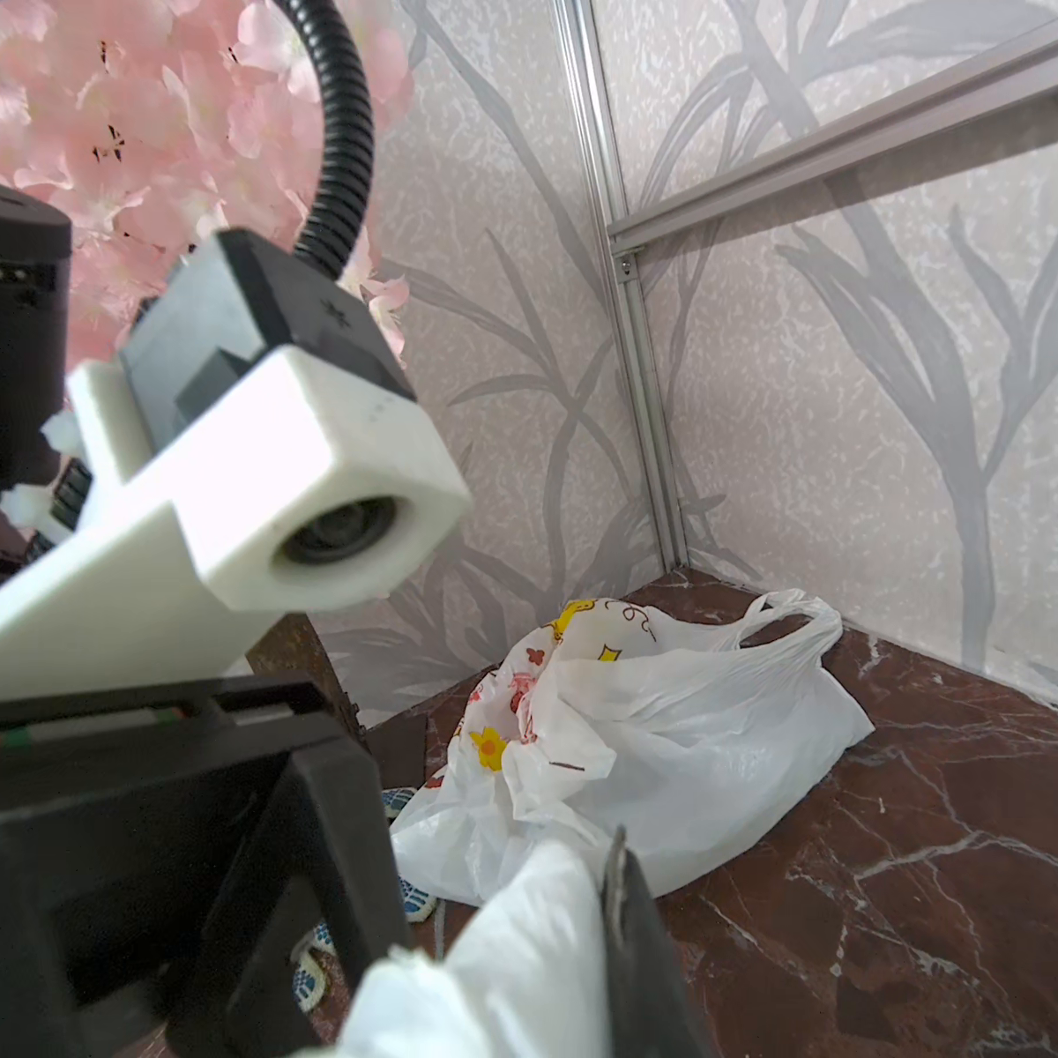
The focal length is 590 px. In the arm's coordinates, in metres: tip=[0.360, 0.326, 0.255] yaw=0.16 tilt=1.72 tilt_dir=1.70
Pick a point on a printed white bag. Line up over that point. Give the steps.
Printed white bag: pixel (664, 733)
Spot straight below the gripper: below the picture
Error right in the picture ≈ 0.012 m
Error up in the picture ≈ 0.314 m
Picture right, in the arm's axes = (cos(yaw), sin(yaw)) = (cos(0.16), sin(0.16)) = (0.987, 0.159)
Picture up, in the arm's axes = (-sin(yaw), cos(yaw)) = (-0.159, 0.987)
Move = error right × picture right + error up × picture up = 0.012 × (0.987, 0.159) + 0.314 × (-0.159, 0.987) = (-0.038, 0.312) m
Goal = tip + move = (0.360, 0.326) + (-0.038, 0.312) = (0.322, 0.638) m
Length of the move = √((-0.038)² + 0.312²) = 0.314 m
Lined up already (within 0.02 m)? 0.314 ≥ 0.02, so no
